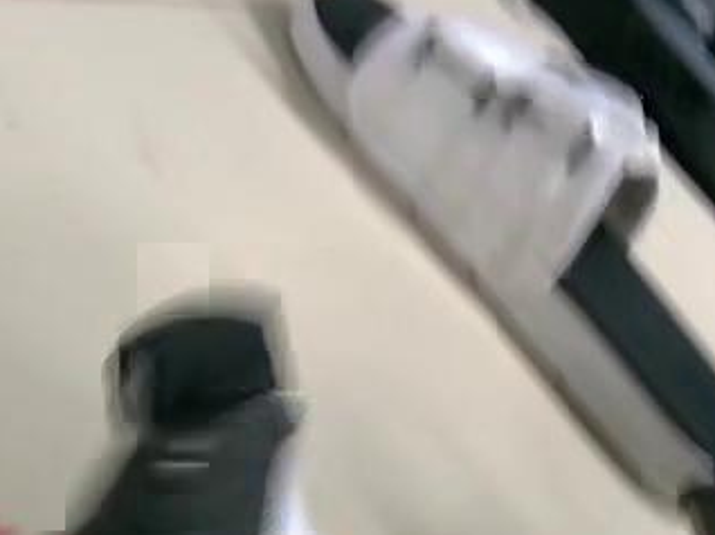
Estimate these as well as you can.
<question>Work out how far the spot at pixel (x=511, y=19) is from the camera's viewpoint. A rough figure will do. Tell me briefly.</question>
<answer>Roughly 606 mm.</answer>
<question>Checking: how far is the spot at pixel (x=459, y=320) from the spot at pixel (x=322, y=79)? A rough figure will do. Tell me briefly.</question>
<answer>Just about 104 mm.</answer>
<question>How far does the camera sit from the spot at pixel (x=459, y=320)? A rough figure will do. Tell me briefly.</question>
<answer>Close to 314 mm.</answer>
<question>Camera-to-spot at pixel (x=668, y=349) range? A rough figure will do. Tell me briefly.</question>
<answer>It's roughly 342 mm from the lens.</answer>
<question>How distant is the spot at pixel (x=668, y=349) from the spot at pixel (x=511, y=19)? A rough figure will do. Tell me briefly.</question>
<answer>Best guess: 332 mm.</answer>
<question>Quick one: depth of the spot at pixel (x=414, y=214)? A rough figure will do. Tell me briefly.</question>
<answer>Estimated at 338 mm.</answer>
